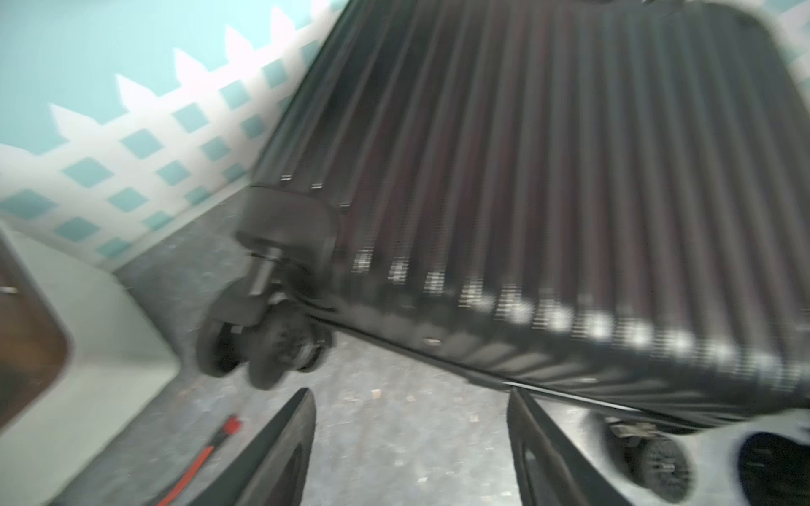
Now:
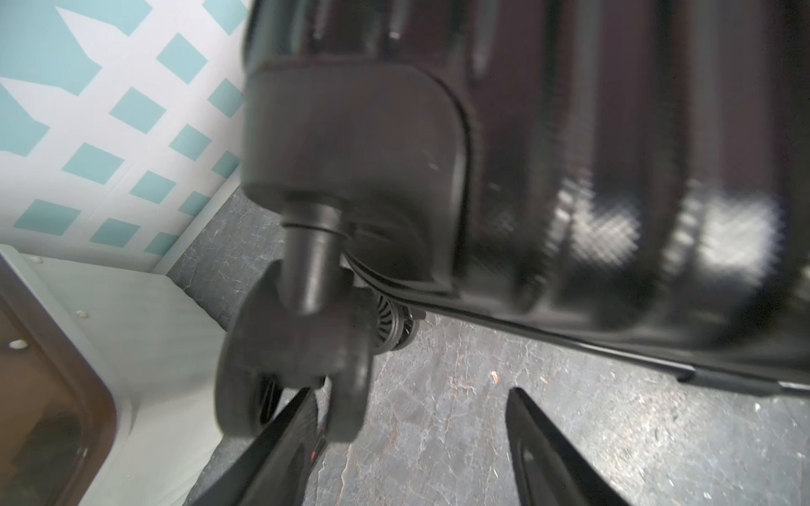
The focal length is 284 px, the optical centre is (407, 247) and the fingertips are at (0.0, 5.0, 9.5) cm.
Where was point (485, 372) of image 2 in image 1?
[370, 389]
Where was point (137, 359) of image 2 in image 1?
[88, 327]
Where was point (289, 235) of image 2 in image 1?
[252, 260]
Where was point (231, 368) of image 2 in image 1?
[210, 317]
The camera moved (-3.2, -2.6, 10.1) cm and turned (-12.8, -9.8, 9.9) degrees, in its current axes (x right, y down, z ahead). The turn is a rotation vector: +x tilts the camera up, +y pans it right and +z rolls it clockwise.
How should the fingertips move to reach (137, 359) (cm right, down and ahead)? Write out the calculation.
Match in image 1: (88, 327)
Lens distortion: small
With the camera's turn undone = (88, 327) rotated by (12.8, 9.8, -9.9) degrees = (202, 295)
Disparity in x = 202 - 137 = 65 px
Pixels from centre = 202 - 407 = -205 px
Depth = (focal length * move right - pixels from centre * move ahead) / disparity = (284 * (-3.2) - (-205) * 10.1) / 65 = (-908.8 - (-2070.5)) / 65 = 1161.7 / 65 = 17.9 cm
Right of the camera ≈ -17.1 cm
Down from the camera ≈ 6.7 cm
Offset = (right, down, depth) - fingertips = (-17.1, 6.7, 17.9) - (0.0, 5.0, 9.5) = (-17.1, 1.7, 8.4) cm
Would the fingertips close on that exact spot? no
